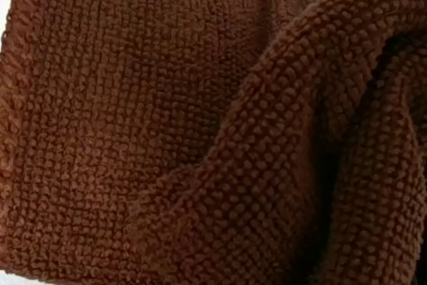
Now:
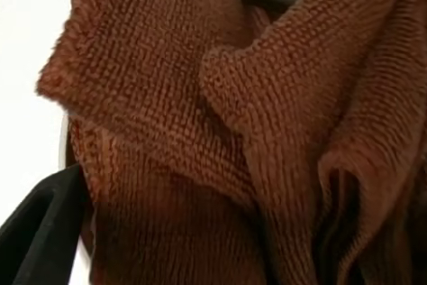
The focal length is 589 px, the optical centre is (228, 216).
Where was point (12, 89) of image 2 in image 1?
out of view
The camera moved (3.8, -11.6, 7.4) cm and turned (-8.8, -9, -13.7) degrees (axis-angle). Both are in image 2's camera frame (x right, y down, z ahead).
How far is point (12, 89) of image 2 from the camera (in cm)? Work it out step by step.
In image 1: out of view, so can't triangulate
Depth by eye ≈ 20.1 cm
